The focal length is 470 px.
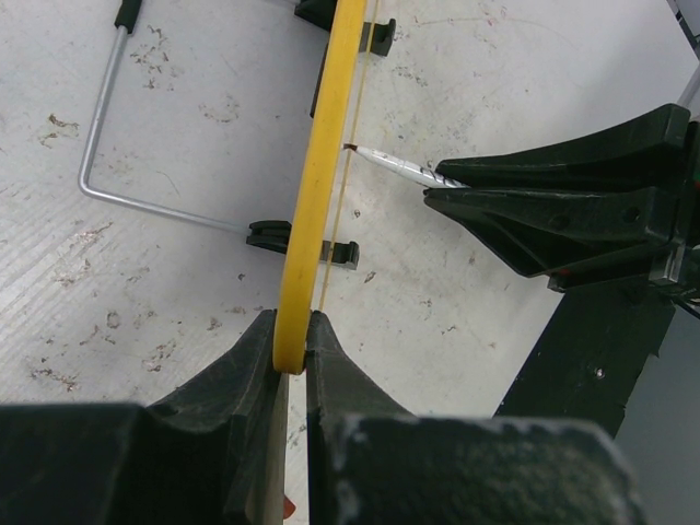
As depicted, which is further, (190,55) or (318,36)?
(318,36)

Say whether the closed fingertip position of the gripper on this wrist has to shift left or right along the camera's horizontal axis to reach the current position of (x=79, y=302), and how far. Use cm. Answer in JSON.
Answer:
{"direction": "left", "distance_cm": 12.5}

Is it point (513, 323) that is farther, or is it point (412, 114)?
point (513, 323)

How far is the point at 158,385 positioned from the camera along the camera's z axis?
0.254 meters

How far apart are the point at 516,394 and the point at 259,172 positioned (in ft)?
0.887

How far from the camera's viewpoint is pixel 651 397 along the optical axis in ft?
1.577

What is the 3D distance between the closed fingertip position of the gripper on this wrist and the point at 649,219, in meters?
0.156

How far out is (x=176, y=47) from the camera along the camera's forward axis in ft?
0.893

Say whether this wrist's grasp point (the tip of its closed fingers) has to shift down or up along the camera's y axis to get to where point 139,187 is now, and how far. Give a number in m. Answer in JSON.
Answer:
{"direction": "up", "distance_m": 0.061}

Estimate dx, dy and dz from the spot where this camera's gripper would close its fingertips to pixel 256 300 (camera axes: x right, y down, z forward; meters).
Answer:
(-0.040, 0.004, 0.138)

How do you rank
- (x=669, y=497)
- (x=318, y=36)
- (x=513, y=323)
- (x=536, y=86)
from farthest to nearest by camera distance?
1. (x=669, y=497)
2. (x=536, y=86)
3. (x=513, y=323)
4. (x=318, y=36)

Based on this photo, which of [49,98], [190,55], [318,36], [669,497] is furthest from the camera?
[669,497]

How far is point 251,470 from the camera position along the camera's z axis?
2.68 inches

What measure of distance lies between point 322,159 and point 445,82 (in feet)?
1.039

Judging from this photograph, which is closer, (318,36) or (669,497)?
(318,36)

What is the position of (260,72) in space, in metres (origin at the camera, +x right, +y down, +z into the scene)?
(-0.057, -0.121, 0.298)

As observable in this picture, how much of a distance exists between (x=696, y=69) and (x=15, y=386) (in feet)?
2.377

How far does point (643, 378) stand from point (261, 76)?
44.7cm

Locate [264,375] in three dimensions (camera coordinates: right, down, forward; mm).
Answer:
(-17, 23, 94)

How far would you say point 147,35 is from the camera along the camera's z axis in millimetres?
264

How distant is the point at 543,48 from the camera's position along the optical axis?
17.47 inches

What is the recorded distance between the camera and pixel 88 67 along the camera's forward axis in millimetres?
247

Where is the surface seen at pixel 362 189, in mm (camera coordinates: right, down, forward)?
(8, -51, 333)

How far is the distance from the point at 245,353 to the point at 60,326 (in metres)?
0.181

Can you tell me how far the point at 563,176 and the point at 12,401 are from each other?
301mm

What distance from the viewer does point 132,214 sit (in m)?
0.253

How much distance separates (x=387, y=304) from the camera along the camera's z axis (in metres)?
0.337
